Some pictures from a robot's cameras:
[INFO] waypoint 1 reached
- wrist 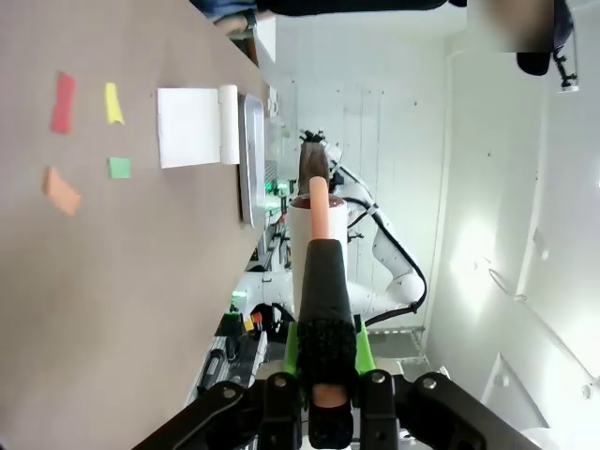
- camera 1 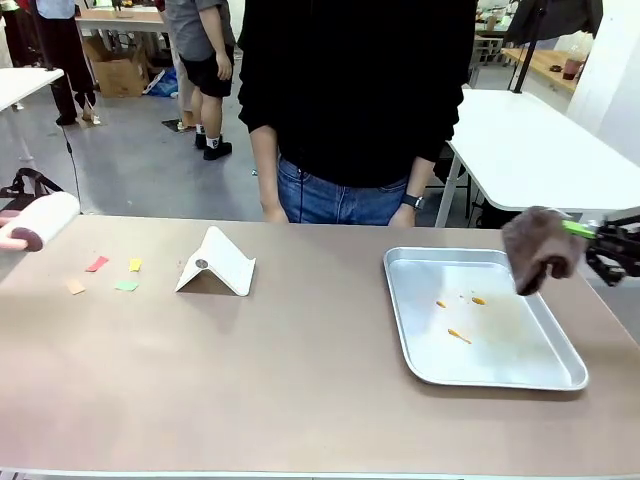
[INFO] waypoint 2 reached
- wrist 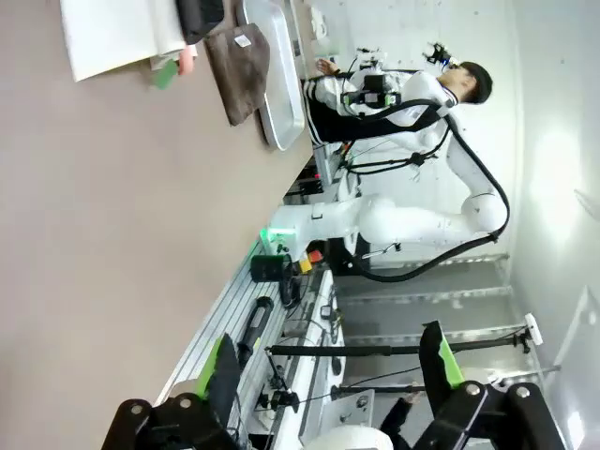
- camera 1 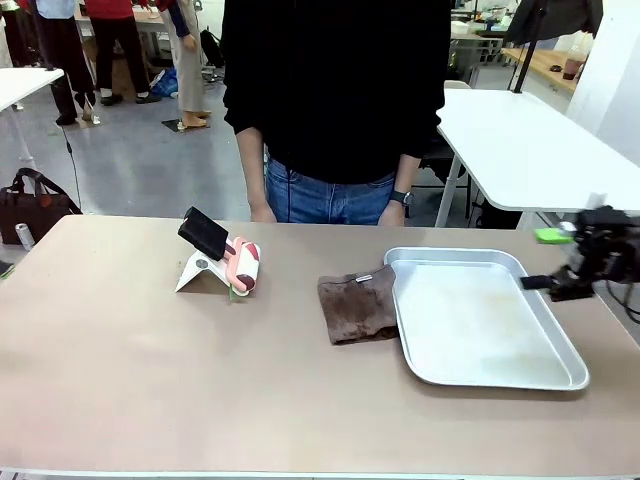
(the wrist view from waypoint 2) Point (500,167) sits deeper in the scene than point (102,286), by 308.1 cm.
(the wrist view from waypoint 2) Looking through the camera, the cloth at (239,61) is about 53.9 cm away.
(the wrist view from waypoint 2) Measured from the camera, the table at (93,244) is 27.7 cm away.
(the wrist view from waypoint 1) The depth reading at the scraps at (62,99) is 20.9 cm.
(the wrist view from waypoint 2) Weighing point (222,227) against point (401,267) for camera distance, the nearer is point (222,227).
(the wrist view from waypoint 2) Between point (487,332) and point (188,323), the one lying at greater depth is point (487,332).
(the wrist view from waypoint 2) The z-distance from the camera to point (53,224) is 23.3 cm.
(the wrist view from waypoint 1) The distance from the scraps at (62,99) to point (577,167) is 231.3 cm.
